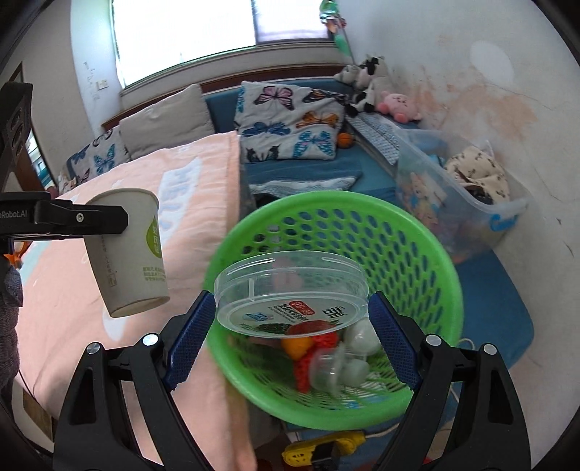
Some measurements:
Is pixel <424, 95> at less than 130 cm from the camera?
yes

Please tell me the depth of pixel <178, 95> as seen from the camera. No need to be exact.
94 cm

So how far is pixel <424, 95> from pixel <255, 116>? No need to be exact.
85 cm

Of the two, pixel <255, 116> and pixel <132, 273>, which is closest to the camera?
pixel <132, 273>

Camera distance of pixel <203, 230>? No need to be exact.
27 cm

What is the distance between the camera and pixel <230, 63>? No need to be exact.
142 cm

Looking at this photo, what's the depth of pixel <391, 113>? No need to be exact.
87 cm

